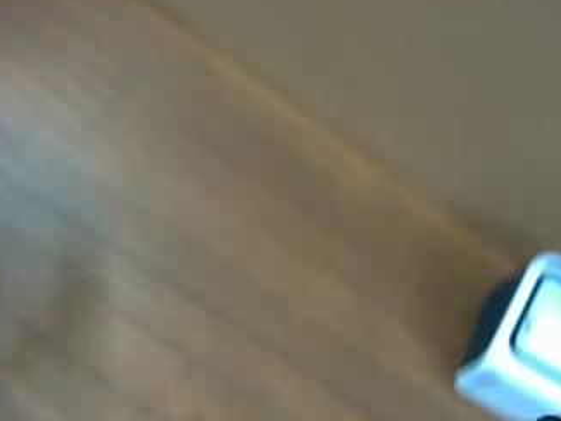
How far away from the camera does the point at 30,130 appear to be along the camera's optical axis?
19.92 inches

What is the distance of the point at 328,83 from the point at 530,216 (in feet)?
0.759

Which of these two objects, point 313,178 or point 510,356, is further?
point 313,178

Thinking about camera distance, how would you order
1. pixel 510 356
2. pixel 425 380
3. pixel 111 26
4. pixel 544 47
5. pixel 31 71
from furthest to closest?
pixel 111 26 → pixel 31 71 → pixel 425 380 → pixel 510 356 → pixel 544 47

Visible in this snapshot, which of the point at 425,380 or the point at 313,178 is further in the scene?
the point at 313,178

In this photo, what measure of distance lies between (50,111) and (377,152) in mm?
323

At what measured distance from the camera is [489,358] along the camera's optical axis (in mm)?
459

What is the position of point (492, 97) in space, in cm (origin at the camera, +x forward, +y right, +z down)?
(47.2, 17.4, -9.2)

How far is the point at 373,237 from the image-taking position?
0.554 m

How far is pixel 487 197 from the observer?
0.551 meters

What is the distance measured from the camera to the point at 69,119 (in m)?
0.523

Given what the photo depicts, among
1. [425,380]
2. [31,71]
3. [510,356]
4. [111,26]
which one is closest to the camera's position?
[510,356]

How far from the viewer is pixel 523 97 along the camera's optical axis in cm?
45.6

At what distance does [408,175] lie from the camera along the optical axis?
58.8 cm

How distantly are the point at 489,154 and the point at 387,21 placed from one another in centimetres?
15.1

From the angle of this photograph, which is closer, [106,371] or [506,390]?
[106,371]

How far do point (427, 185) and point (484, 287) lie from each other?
0.385 ft

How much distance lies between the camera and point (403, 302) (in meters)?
0.529

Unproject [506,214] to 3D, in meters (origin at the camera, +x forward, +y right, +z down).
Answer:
(0.554, 0.220, 0.005)

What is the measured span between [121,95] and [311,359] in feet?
1.018

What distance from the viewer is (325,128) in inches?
23.55

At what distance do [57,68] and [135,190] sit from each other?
5.96 inches

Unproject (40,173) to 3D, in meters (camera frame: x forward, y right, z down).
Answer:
(0.490, -0.212, -0.032)
